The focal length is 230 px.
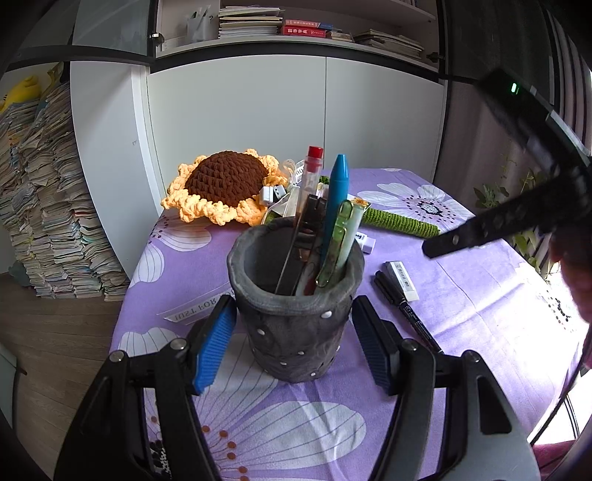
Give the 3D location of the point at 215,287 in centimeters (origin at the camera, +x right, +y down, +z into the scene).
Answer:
(-8.7, 4.8, 22.5)

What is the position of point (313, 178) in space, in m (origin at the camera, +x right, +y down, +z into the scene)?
(0.009, -0.034, 0.119)

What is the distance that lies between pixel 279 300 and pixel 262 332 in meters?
0.027

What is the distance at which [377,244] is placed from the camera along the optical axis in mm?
284

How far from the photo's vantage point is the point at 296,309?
9.0 centimetres

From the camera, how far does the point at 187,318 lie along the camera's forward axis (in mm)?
189

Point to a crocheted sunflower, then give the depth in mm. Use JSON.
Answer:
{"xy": [226, 187], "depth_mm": 296}

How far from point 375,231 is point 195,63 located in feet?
2.059

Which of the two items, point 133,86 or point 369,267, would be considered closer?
point 369,267

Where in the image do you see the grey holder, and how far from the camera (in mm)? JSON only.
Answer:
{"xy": [296, 301], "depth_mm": 92}

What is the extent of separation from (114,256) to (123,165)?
0.425 m

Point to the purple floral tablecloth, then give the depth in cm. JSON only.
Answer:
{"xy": [463, 326], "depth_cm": 17.4}

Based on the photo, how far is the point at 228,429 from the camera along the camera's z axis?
11.2 centimetres

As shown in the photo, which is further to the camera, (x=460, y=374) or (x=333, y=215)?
(x=333, y=215)

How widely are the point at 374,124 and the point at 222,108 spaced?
1.616ft

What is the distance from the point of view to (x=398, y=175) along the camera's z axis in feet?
1.665

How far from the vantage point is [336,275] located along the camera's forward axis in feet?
0.371

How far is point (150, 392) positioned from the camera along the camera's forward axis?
12.3 centimetres

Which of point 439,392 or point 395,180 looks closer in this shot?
point 439,392

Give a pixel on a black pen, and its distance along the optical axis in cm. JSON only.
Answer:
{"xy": [405, 307], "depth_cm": 19.5}

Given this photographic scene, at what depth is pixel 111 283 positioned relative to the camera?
74.9 centimetres
